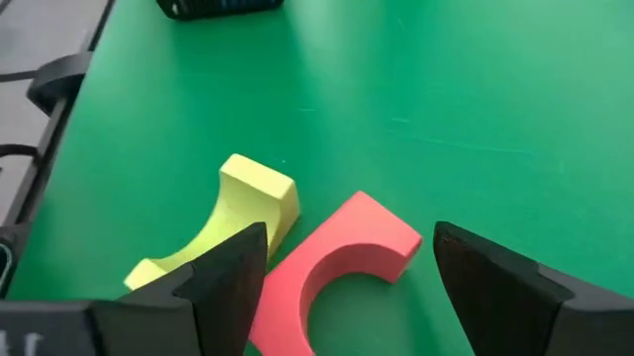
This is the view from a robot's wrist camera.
Which gripper-frame move puts the fingers right at the pink-red arch block at (332,267)? [millimeters] Answer: left: 6 mm / down: 13 mm / back: 2 mm
